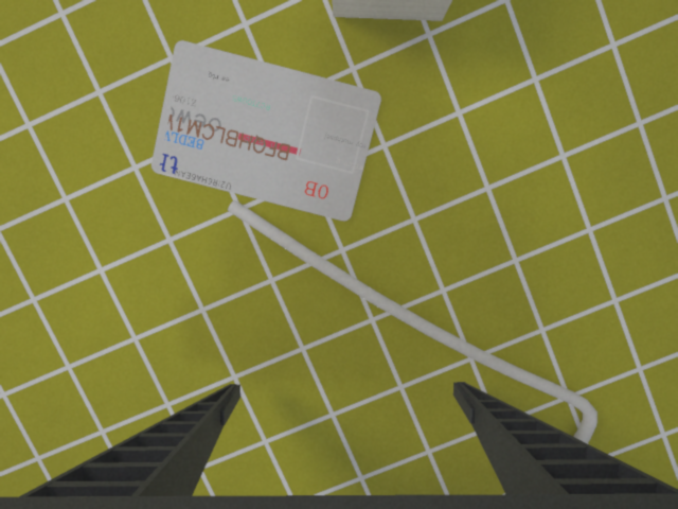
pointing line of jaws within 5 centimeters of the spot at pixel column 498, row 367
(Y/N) N.
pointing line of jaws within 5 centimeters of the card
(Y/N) N.
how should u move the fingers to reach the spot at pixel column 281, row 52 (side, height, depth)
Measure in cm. left: 2.7; up: 13.4; forward: 1.9
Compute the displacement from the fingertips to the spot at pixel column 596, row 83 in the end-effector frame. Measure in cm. right: 10.1; up: 12.1; forward: 1.9
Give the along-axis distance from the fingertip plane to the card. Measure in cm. 1.7
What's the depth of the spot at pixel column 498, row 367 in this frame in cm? 15.7
